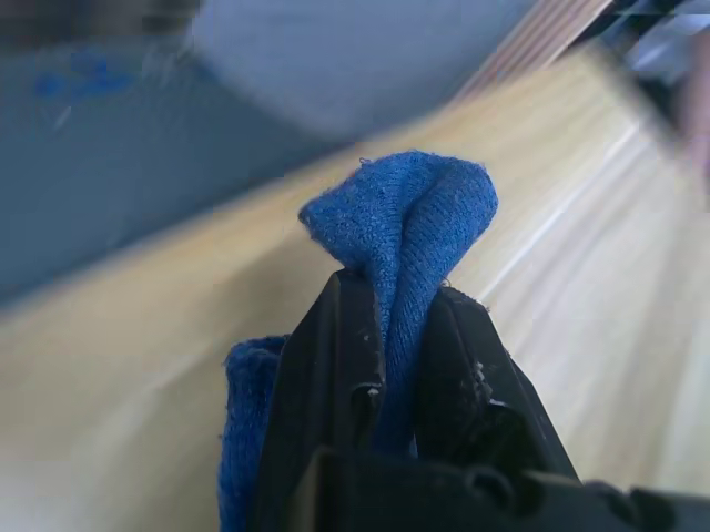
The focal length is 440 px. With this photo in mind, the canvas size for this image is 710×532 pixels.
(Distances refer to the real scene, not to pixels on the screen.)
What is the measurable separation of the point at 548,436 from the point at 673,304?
259mm

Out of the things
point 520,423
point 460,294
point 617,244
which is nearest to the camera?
point 520,423

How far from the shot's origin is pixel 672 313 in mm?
256

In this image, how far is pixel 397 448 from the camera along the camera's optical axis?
7.8 centimetres

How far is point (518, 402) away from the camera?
63 mm

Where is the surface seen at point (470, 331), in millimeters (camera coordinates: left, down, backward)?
(-20, 11, -74)

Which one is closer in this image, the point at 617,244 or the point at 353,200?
the point at 353,200

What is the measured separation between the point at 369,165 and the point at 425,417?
0.06 m

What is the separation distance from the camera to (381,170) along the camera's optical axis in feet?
0.32

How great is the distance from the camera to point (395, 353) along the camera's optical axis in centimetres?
8.0

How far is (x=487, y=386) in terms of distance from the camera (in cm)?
6.4

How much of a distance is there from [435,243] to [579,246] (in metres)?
0.20

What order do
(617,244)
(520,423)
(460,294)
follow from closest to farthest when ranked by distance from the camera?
(520,423) → (460,294) → (617,244)

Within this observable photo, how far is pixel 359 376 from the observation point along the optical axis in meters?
0.06

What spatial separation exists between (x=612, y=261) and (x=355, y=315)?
24.4cm

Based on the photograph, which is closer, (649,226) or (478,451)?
(478,451)

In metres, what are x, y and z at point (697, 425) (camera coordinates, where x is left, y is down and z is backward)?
(-0.175, 0.079, -0.219)

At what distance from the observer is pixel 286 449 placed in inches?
2.37

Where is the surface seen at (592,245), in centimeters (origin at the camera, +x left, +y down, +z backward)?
(-14.5, -1.5, -26.2)

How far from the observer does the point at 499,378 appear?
6.6 centimetres

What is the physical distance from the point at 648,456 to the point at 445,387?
190mm

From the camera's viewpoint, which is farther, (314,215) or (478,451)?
(314,215)

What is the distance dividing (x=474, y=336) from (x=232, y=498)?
5.4 cm
